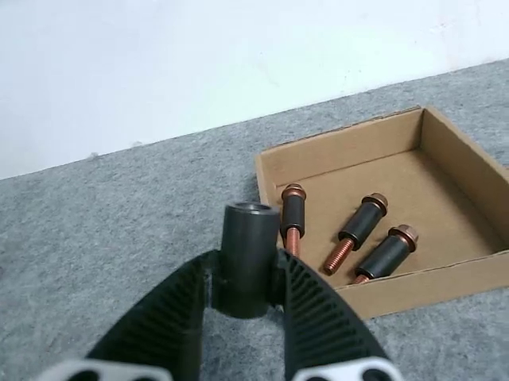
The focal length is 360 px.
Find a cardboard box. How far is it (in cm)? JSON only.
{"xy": [342, 155], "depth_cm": 31.6}
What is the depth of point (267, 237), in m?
0.124
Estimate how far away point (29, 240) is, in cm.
36.4
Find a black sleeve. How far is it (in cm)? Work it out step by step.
Position in the image: (248, 238)
Edges: (219, 256), (273, 263)
Size in the image = √((273 − 219)² + (263 − 256)²) = 54 px
True size ≈ 1.9 cm
Depth = focal length × true size ÷ size in the image = 360 × 1.9 ÷ 54 = 12.7 cm
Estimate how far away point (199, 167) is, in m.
0.393
